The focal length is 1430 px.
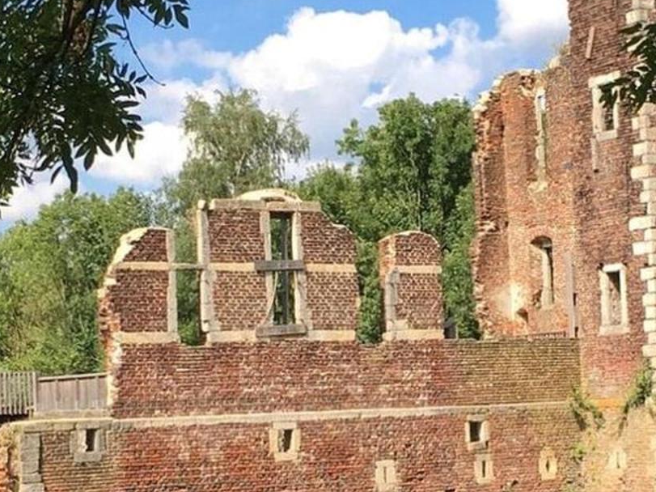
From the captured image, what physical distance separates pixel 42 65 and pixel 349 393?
52.4 feet

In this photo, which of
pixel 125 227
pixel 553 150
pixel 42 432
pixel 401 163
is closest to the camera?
pixel 42 432

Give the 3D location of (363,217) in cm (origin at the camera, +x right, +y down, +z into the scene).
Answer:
(93, -73, 3695)

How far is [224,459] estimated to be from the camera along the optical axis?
18878 mm

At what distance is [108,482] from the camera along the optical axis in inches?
721

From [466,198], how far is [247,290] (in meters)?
16.4

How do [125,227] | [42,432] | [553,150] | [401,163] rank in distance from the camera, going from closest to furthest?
[42,432] < [553,150] < [401,163] < [125,227]

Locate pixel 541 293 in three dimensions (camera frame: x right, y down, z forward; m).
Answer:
(3.55, 0.78, 23.53)

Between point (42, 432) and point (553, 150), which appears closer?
point (42, 432)

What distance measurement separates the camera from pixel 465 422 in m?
20.4

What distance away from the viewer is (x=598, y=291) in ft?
65.1

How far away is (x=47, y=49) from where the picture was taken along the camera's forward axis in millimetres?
4163

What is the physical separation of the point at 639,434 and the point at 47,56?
1608cm

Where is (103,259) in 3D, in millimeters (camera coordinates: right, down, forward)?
(-6834, 441, 44251)

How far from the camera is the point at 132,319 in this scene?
18837mm

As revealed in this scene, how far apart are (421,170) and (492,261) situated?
11882 millimetres

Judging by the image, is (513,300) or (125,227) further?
(125,227)

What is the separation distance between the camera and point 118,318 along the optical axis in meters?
18.8

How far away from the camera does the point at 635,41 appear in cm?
491

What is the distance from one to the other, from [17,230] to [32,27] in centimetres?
4407

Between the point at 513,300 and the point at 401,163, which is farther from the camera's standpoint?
the point at 401,163

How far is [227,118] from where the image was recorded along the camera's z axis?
129 feet

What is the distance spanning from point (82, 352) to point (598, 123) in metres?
24.2
